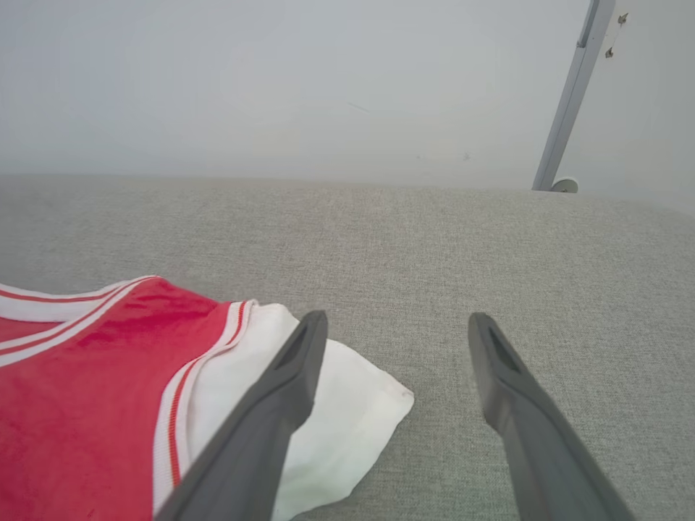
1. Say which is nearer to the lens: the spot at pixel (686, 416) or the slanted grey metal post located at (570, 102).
The spot at pixel (686, 416).
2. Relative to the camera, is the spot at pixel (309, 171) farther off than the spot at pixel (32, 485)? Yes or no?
Yes.
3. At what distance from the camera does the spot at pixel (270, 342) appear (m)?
Approx. 0.169 m.
